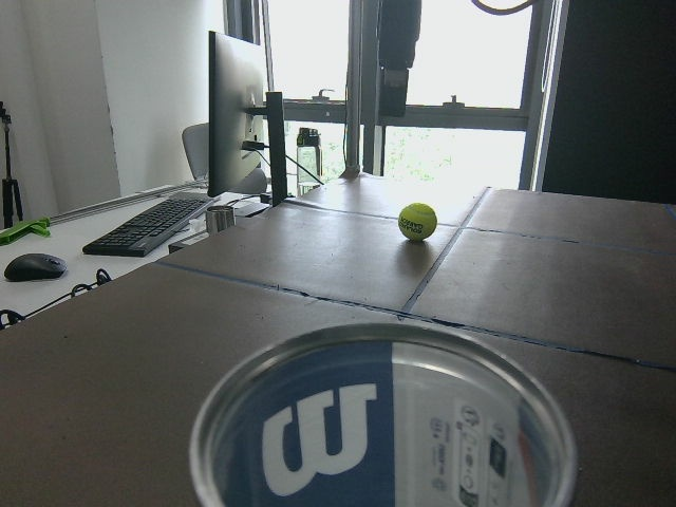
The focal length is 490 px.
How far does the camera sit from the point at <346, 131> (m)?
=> I'd say 1.443 m.
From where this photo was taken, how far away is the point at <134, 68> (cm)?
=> Looks like 231.3 cm.
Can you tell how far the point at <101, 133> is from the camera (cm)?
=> The point at <101, 133> sits about 224.7 cm away.
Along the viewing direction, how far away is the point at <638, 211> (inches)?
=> The point at <638, 211> sits about 42.3 in away.
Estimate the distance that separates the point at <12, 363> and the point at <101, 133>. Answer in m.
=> My estimate is 2.022 m.
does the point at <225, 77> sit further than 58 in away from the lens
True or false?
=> false
